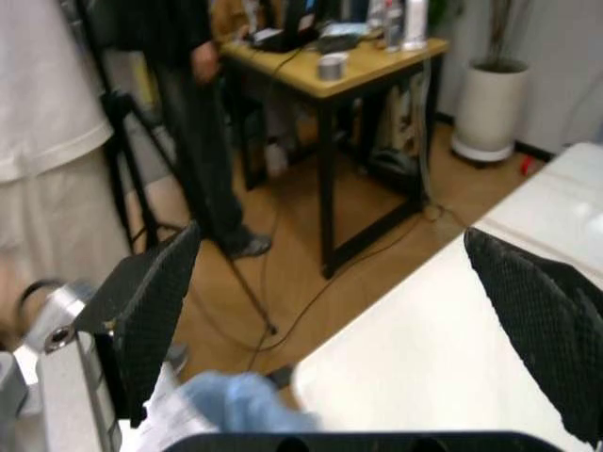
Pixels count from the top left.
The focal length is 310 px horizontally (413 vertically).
Prompt: Report the point-to-point distance between the spot at pixel column 326, row 333 and the spot at pixel column 551, row 181. Report lengths in metres.
Response: 0.90

Prompt: how about the spot at pixel column 551, row 181, is it farther than 0.34 m from the camera
Response: Yes.

Prompt: Is the spot at pixel column 484, row 403 or the spot at pixel column 391, row 200 the nearer one?
Response: spot at pixel column 484, row 403

